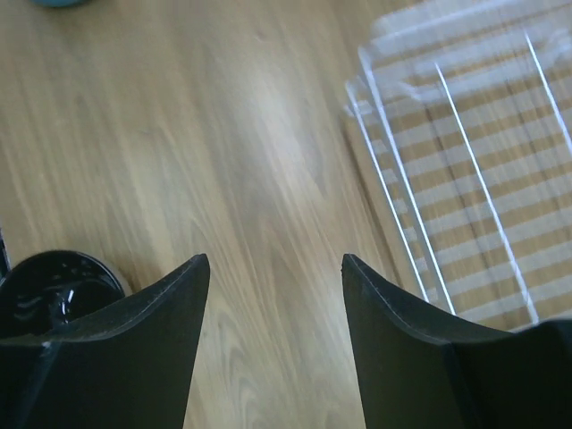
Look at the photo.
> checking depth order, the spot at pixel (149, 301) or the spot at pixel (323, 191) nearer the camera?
That's the spot at pixel (149, 301).
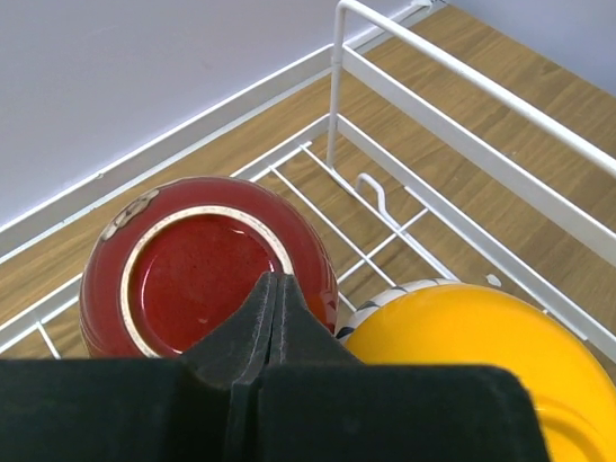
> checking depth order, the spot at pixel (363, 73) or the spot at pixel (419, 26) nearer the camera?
That's the spot at pixel (363, 73).
